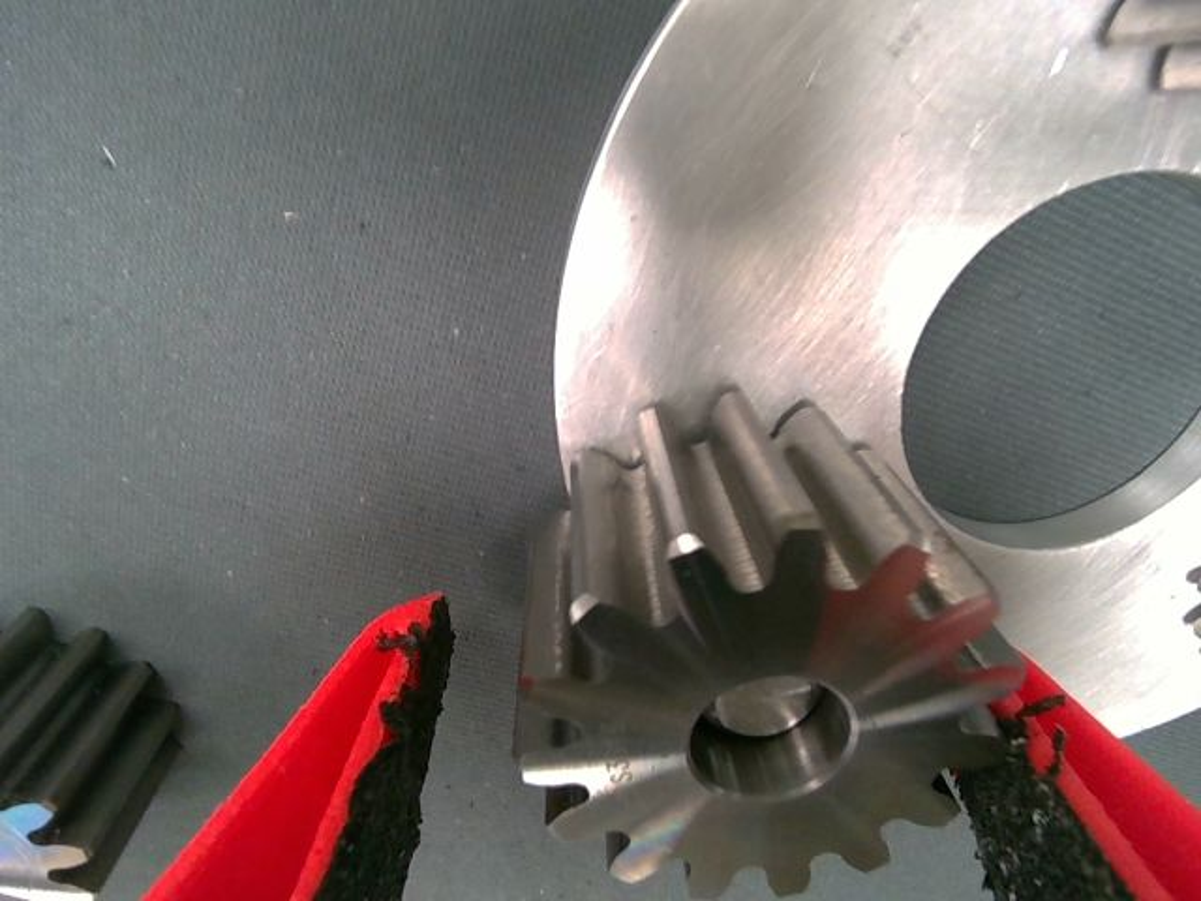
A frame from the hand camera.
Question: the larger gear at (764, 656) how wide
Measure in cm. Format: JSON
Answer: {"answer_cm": 5.0}

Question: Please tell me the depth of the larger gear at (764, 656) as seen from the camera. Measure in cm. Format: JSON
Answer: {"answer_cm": 6.8}

